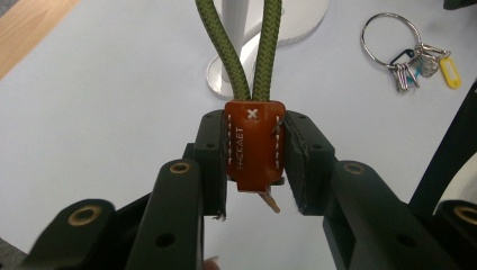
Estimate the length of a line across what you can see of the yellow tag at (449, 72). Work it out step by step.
Physical size ≈ 4.3 cm
Opposite edges: (444, 59), (456, 87)
Size in the image = sqrt((456 - 444)^2 + (87 - 59)^2) = 30 px
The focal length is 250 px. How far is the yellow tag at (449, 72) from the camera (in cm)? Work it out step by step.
Distance from the camera = focal length * physical size / size in the image = 250 * 4.3 / 30 = 35.8 cm
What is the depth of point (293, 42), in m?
0.330
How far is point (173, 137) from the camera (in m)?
0.301
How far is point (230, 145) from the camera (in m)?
0.107
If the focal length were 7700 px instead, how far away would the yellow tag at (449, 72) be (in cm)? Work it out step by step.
Distance from the camera = focal length * physical size / size in the image = 7700 * 4.3 / 30 = 1103.7 cm
